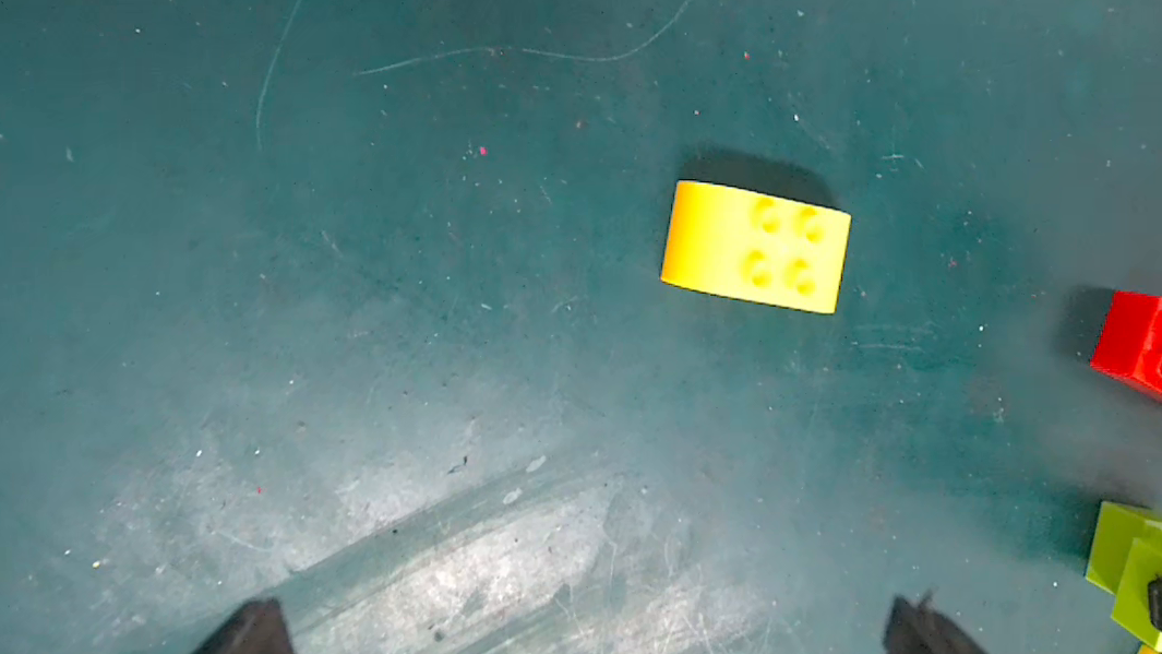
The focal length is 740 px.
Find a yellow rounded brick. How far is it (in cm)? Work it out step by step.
Position in the image: (754, 247)
Edges: (669, 231), (842, 263)
Span in pixels = √((842 - 669)² + (263 - 231)²) = 176 px
Actual span ≈ 5.8 cm
Distance from the camera = focal length · actual span / span in pixels = 740 · 5.8 / 176 = 24.4 cm
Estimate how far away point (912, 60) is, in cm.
26.6
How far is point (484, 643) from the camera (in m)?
0.23
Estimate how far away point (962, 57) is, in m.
0.27
